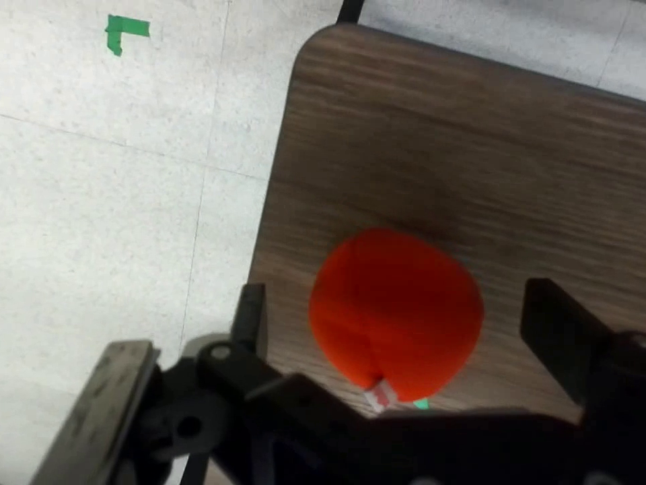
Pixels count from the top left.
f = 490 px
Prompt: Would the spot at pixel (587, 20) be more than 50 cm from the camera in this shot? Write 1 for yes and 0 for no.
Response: 1

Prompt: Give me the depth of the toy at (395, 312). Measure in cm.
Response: It's roughly 14 cm from the lens.

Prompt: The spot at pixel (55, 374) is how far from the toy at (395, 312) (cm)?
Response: About 113 cm.

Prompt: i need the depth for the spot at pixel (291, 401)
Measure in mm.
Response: It's 91 mm away.

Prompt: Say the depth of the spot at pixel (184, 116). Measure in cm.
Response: I'd say 80 cm.

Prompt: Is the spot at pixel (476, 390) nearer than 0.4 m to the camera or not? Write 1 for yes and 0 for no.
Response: 1

